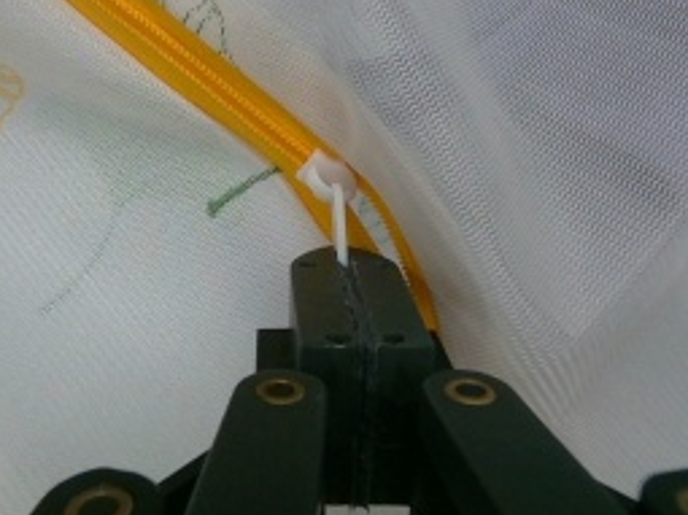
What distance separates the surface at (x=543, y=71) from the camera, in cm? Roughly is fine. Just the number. 12
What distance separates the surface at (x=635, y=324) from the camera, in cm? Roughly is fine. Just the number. 14
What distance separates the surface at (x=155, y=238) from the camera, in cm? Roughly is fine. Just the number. 11
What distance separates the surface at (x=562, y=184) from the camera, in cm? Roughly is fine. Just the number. 11
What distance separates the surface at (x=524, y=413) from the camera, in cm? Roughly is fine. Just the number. 7
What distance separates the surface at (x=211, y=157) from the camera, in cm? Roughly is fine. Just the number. 11
